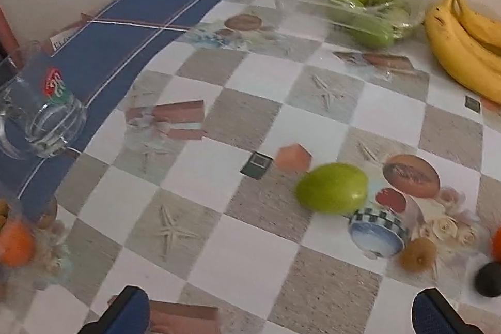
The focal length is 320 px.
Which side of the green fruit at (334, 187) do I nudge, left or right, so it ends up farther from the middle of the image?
left
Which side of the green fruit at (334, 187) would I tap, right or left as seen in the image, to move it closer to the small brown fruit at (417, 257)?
left
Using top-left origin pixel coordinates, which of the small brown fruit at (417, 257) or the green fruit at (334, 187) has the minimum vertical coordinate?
the green fruit
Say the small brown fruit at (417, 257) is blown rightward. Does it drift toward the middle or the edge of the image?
the edge
